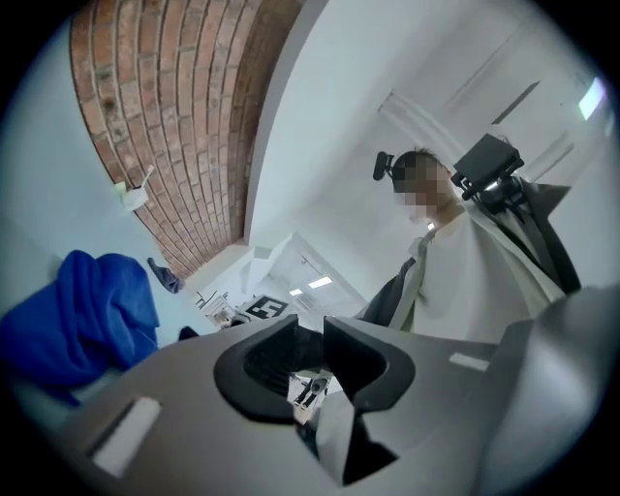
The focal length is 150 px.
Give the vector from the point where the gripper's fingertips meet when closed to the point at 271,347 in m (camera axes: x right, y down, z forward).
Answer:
(-0.030, 0.008, -0.034)

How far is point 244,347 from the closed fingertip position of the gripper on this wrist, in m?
0.063

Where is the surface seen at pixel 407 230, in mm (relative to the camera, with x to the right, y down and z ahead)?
(1431, -223, 1893)

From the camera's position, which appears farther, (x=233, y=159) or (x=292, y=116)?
(x=233, y=159)

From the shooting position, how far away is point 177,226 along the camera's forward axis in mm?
712

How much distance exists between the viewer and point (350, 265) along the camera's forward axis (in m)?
2.412

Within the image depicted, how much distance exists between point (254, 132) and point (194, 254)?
1.071 meters

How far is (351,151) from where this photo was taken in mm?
1648

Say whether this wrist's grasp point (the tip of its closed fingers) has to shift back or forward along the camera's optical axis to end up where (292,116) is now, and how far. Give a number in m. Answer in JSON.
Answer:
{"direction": "forward", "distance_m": 0.468}

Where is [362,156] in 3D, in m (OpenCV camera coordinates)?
(0.719, -1.193, 1.718)

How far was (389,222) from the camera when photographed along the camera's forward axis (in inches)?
78.82

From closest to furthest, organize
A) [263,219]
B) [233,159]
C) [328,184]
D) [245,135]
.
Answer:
[245,135]
[233,159]
[263,219]
[328,184]

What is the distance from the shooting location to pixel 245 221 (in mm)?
1316

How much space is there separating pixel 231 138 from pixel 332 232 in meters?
2.068

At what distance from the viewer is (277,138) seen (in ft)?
2.119

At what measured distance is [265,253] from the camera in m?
1.843

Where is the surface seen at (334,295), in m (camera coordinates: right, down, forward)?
(0.577, 1.143, 3.165)

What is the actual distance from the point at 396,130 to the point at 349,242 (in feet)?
5.871

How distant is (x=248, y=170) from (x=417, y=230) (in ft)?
7.100

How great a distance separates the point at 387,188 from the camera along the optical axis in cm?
175.3

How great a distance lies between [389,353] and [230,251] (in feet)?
5.724

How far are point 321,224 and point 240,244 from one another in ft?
4.413

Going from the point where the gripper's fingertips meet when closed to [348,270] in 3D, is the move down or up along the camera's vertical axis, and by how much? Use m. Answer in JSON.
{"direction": "down", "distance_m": 0.370}

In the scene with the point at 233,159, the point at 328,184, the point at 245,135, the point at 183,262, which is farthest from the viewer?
the point at 328,184

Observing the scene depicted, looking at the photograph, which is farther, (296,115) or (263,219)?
(263,219)

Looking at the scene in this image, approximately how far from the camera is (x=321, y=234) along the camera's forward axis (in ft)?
7.782

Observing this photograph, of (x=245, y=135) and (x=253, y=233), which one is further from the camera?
(x=253, y=233)
